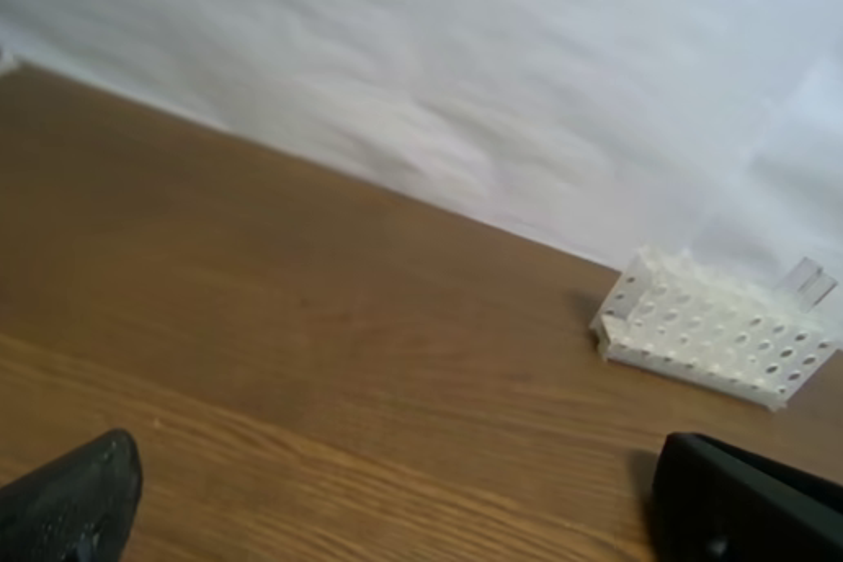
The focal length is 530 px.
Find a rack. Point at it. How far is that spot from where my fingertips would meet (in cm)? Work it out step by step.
Where the fingertips would meet: pixel (394, 465), depth ≈ 9.6 cm
Rack: pixel (716, 327), depth ≈ 44.5 cm
Ahead = object depth − fingertip depth = 44.5 − 9.6 = 34.9 cm
Right of the fingertips ≈ 27.3 cm
Down from the fingertips ≈ 1.3 cm
Distance = √(ahead² + right² + down²) = √(34.9² + 27.3² + 1.3²) = 44.3 cm
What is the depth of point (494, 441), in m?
0.341
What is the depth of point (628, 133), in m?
0.567
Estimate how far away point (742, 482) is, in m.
0.076
